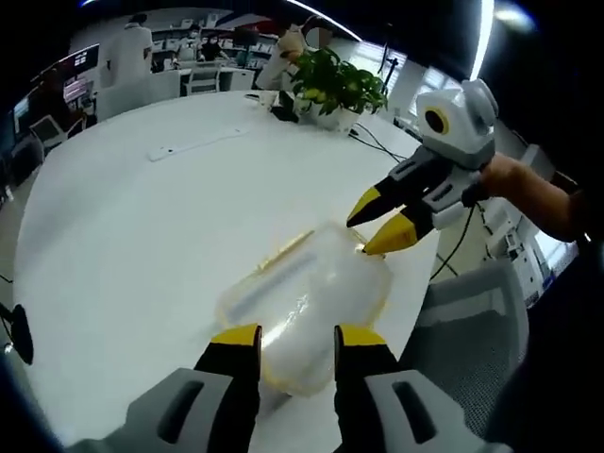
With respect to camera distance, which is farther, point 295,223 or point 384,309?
point 295,223

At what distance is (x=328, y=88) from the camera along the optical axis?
0.559 meters

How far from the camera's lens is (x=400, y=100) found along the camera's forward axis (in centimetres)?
378.7

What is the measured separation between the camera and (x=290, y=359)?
0.185m

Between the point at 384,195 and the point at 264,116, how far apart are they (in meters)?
0.633

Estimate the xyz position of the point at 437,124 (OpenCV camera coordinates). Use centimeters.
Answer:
(12.3, -9.7, 12.5)

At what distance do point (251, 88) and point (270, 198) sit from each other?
3350 millimetres

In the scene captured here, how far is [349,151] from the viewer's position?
1.982ft

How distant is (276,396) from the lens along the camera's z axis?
15.3 cm

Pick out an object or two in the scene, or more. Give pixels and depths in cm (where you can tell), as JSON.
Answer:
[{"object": "long white strip", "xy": [193, 142], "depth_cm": 41.1}, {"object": "clear plastic container", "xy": [311, 288]}, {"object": "grey chair", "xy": [472, 311]}, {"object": "white table", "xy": [132, 217], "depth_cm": 23.3}, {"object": "yellow latch", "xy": [288, 248]}, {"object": "potted plant", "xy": [335, 83], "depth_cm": 54.1}]

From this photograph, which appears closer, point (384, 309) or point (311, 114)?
point (384, 309)

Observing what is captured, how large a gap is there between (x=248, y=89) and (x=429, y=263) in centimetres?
348.2

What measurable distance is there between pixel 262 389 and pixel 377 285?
0.216 metres

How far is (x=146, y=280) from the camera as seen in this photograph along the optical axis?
188mm

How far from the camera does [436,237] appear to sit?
0.428 m

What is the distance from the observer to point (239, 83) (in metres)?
2.389

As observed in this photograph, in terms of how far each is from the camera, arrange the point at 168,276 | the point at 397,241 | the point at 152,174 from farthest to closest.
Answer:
the point at 152,174 > the point at 168,276 > the point at 397,241

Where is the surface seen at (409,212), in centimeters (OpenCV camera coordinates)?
(9.2, -1.7, 14.8)
